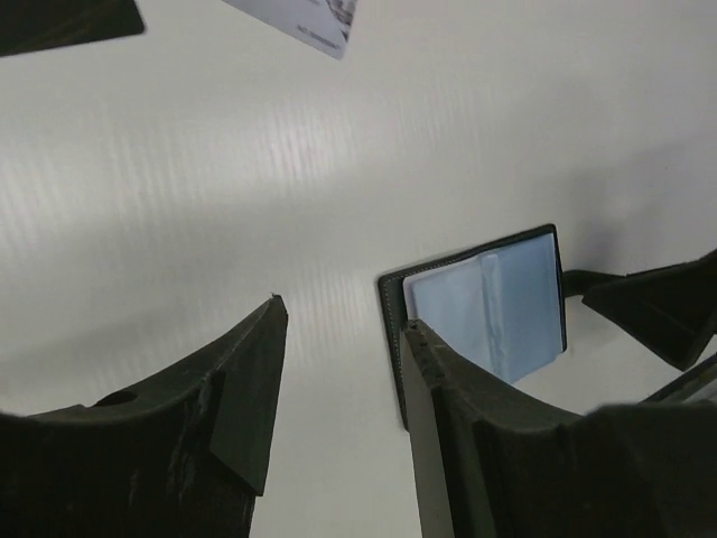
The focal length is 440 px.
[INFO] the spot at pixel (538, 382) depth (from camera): 34.1 cm
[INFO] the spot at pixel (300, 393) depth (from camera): 24.3 cm
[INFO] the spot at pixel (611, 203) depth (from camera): 36.3 cm
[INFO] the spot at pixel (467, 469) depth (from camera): 6.0 cm
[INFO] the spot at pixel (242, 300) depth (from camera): 22.3 cm
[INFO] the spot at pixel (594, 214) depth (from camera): 35.3 cm
